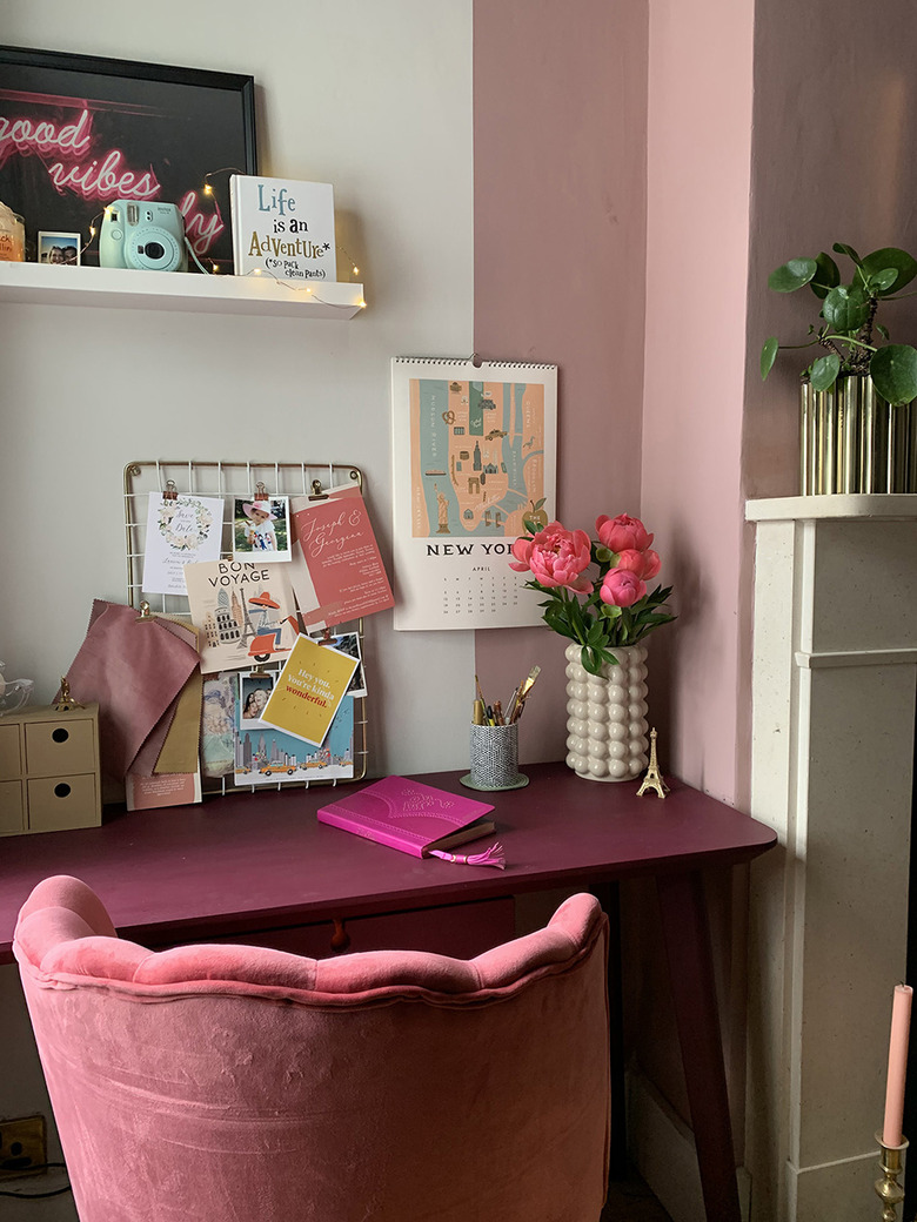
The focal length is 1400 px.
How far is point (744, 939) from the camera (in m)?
1.867
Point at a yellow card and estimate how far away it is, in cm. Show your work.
Position in the image: (309, 691)
Edges: (288, 733), (329, 646)
Size in the image = √((329 − 288)² + (733 − 646)²) = 96 px
True size ≈ 13.2 cm
Depth = focal length × true size / size in the image = 1400 × 13.2 / 96 = 192.5 cm
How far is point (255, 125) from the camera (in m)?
1.861
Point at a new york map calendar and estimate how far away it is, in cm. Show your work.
Position in the image: (468, 488)
Edges: (456, 628), (481, 366)
Size in the image = √((481 − 456)² + (628 − 366)²) = 263 px
True size ≈ 37.4 cm
Depth = focal length × true size / size in the image = 1400 × 37.4 / 263 = 199.1 cm
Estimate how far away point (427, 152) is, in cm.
194.0
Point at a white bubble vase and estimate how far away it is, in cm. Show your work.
Position in the image: (608, 716)
Edges: (607, 780), (615, 648)
Size in the image = √((615 − 607)² + (780 − 648)²) = 132 px
True size ≈ 18.3 cm
Depth = focal length × true size / size in the image = 1400 × 18.3 / 132 = 194.1 cm
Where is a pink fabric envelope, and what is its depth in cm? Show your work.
Position in the image: (129, 677)
Edges: (115, 777), (135, 610)
Size in the image = √((135 − 115)² + (777 − 610)²) = 168 px
True size ≈ 22.2 cm
Depth = focal length × true size / size in the image = 1400 × 22.2 / 168 = 185.0 cm
